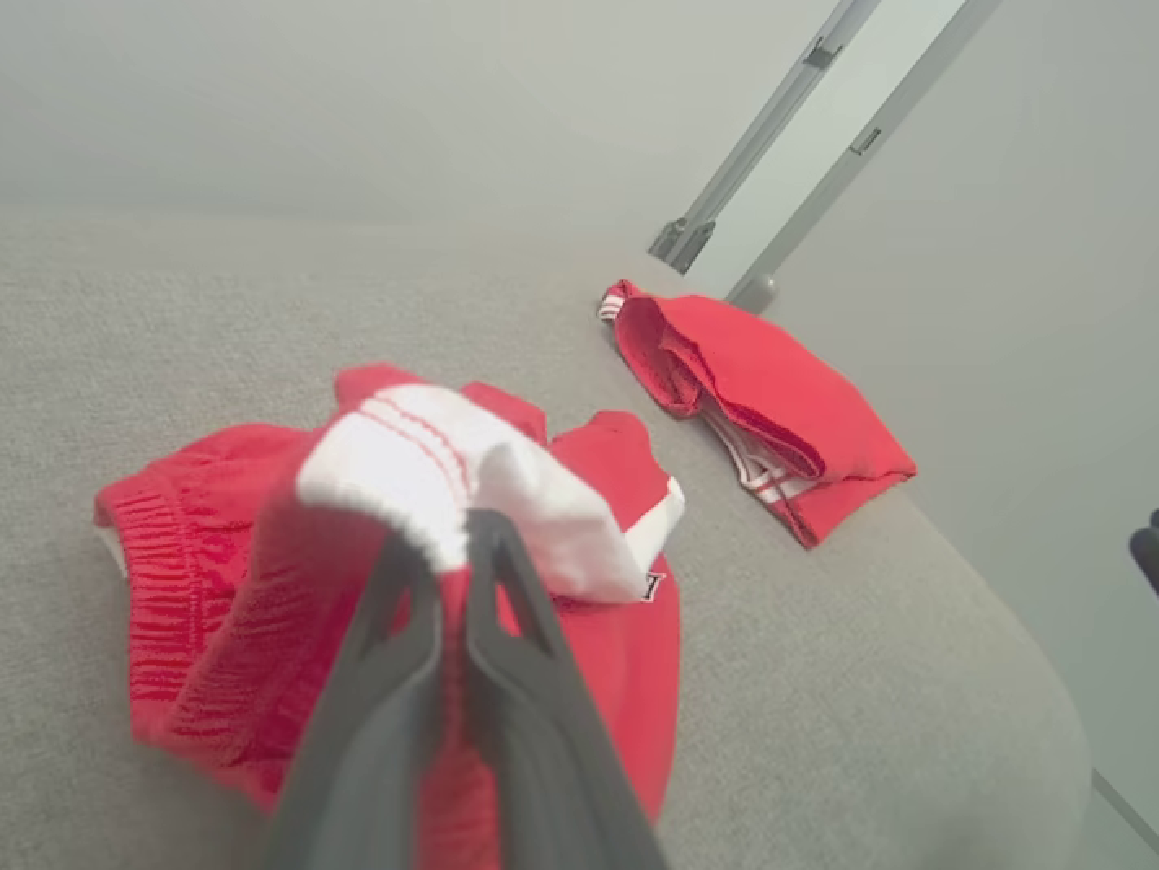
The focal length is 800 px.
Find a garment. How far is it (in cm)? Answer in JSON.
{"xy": [725, 370], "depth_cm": 45.6}
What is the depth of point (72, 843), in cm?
18.7
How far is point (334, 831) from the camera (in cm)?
6.3
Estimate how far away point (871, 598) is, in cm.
43.7
